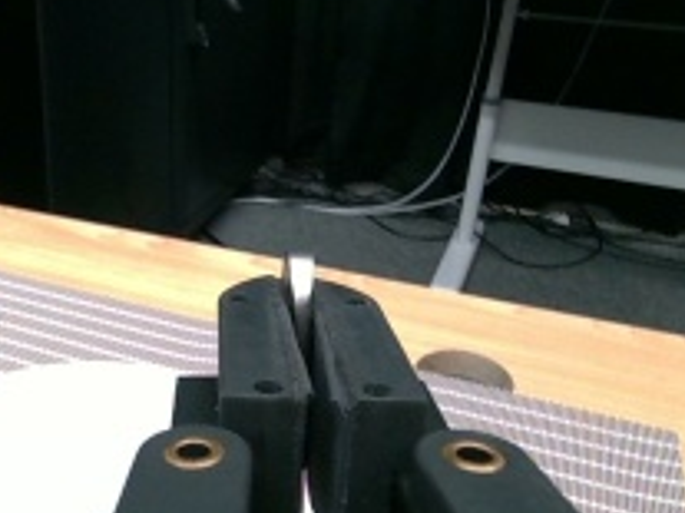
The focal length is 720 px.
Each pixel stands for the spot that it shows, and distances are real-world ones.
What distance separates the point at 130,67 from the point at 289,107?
73.5cm

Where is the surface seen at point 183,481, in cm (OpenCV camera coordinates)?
(-1.4, 2.0, 6.3)

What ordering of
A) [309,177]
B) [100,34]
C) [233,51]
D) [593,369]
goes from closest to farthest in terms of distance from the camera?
[593,369] < [100,34] < [233,51] < [309,177]

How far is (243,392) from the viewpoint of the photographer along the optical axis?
7.6 centimetres

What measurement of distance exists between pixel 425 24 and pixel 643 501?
67.96 inches

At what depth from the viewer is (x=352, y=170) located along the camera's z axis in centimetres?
212.9

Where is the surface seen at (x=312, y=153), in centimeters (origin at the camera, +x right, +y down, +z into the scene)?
(-9.6, -30.4, 217.3)

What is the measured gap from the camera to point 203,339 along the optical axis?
1.296 ft

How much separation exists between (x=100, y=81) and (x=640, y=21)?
1.185 meters

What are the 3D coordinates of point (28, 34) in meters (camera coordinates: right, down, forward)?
(-0.589, -0.418, 1.292)

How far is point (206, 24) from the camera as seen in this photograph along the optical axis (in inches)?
60.63

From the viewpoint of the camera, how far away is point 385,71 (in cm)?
198.0

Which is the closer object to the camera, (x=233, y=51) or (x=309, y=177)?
(x=233, y=51)

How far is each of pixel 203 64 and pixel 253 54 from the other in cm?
31.4

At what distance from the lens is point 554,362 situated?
406 mm

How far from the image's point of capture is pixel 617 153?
1671mm

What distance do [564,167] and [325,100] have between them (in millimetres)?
702

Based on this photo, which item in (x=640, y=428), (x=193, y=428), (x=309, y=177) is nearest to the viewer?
(x=193, y=428)

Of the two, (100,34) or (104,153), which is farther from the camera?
(104,153)

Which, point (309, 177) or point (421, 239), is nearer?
point (421, 239)

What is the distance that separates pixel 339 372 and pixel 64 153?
1512 millimetres

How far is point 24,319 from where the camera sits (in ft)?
1.302

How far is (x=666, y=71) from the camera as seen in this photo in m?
1.755
